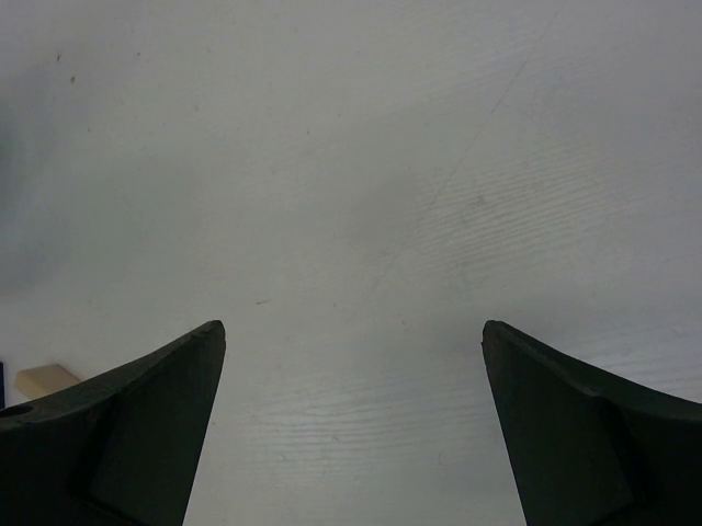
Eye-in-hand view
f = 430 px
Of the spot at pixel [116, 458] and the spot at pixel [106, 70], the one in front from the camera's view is the spot at pixel [116, 458].
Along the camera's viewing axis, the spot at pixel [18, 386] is 12.5 in out.
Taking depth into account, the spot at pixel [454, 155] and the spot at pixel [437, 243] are 2.0 in apart.
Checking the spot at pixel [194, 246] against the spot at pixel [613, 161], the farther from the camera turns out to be the spot at pixel [194, 246].
